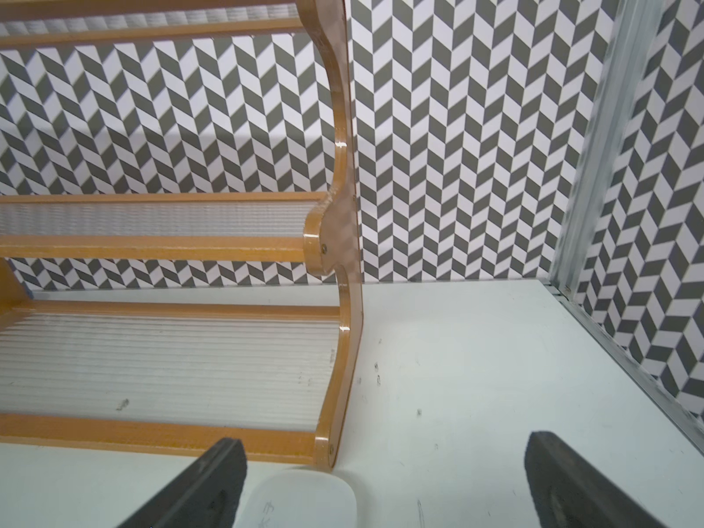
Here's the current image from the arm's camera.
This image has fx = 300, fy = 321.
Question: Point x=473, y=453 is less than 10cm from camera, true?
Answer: No

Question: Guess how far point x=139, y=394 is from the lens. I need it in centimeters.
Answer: 27.7cm

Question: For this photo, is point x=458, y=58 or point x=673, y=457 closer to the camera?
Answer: Point x=673, y=457

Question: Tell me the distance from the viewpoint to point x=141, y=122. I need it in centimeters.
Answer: 41.3cm

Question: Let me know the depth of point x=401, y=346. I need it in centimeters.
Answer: 33.5cm

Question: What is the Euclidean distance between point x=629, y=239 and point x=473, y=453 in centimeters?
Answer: 34.0cm

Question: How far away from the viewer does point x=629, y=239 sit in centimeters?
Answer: 37.1cm

